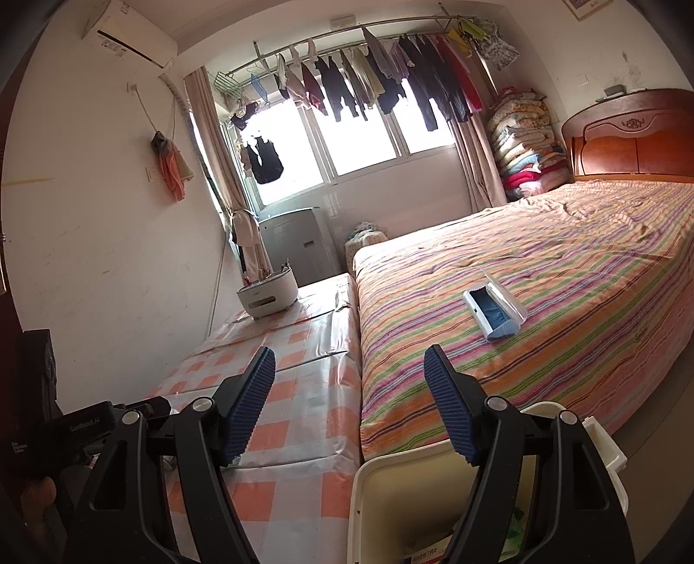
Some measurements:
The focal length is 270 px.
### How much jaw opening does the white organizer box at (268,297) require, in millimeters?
116 millimeters.

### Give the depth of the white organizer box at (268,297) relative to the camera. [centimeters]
87.0 centimeters.

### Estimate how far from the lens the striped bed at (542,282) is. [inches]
16.0 inches.

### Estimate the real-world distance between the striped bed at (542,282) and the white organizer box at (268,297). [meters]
0.788 meters.

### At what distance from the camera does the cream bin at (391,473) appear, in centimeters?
21.0 centimeters.

